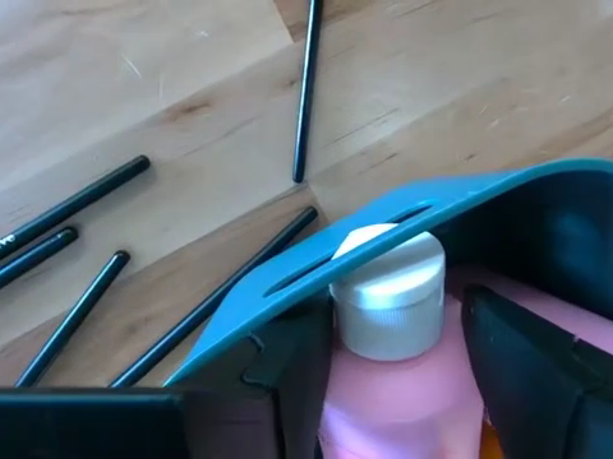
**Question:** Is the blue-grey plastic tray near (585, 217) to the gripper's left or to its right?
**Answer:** Right.

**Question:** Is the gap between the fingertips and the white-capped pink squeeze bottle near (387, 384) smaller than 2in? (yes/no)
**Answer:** Yes.

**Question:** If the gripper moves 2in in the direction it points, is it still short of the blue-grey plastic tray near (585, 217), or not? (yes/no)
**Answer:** No.

